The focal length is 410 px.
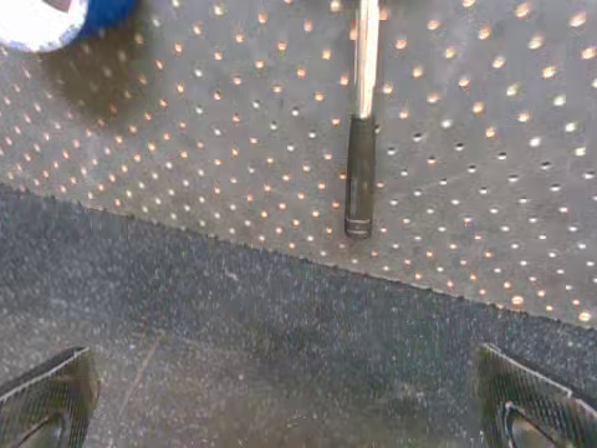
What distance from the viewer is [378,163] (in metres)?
0.267

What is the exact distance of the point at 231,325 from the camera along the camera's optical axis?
0.967ft

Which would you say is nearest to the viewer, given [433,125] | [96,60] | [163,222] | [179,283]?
[433,125]

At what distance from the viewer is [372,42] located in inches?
8.51

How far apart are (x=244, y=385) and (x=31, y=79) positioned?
26.2cm

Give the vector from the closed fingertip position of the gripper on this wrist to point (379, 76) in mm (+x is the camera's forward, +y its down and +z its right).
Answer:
(131, -114, 48)

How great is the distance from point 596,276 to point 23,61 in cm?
42.9

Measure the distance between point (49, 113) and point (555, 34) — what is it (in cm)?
32.7

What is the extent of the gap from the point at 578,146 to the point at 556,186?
2.9 centimetres

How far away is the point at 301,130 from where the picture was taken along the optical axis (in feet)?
0.863

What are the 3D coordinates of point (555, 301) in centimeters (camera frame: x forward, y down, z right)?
(31.3, 5.9, 19.5)

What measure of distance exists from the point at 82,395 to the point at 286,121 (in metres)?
0.205

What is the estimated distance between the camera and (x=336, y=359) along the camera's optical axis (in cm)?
28.6

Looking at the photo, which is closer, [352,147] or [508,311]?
[352,147]

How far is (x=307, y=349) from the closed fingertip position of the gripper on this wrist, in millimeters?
198

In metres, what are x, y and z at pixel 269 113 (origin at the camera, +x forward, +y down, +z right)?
(0.261, -0.070, -0.019)

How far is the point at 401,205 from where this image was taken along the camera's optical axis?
0.935 feet

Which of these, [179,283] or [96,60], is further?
[179,283]

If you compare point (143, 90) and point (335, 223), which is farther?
point (335, 223)

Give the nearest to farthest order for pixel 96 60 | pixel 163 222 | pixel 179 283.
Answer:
pixel 96 60 < pixel 179 283 < pixel 163 222

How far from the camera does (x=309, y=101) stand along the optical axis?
0.249 meters

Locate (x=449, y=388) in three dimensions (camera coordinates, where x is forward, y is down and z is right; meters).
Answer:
(0.281, 0.113, 0.104)

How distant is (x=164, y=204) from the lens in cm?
33.6

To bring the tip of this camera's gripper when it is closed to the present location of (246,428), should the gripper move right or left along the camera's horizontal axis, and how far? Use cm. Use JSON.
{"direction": "left", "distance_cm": 2.9}

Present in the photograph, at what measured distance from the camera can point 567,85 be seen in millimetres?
212

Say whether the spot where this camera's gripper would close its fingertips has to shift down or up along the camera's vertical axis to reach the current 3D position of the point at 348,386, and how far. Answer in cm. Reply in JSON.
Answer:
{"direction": "down", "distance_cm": 7.8}

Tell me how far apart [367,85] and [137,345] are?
226mm
